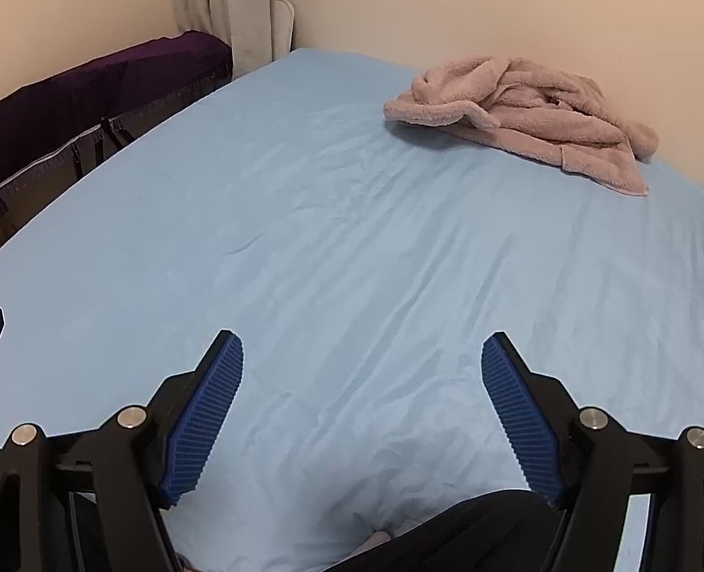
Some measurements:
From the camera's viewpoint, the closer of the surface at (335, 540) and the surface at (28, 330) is the surface at (335, 540).
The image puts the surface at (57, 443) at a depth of 7.3 cm.
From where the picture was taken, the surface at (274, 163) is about 72.2 cm away.
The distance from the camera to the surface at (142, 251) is 59.4 cm.
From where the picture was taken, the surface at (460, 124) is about 75.7 cm away.
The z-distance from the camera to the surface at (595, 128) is 68.8 cm.
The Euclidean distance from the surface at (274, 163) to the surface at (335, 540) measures 62.9 cm.
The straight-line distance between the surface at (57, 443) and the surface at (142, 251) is 59.5 cm.
